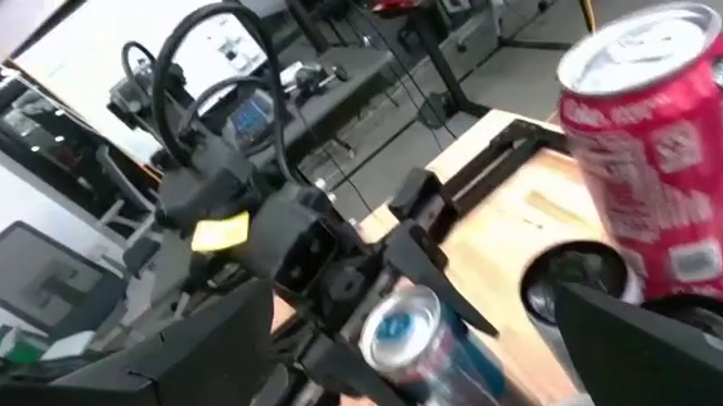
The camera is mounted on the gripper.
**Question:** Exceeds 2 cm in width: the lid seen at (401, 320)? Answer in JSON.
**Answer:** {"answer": true}

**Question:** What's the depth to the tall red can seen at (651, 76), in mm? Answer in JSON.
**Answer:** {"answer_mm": 141}

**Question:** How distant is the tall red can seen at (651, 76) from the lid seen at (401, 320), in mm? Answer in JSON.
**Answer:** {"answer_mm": 157}

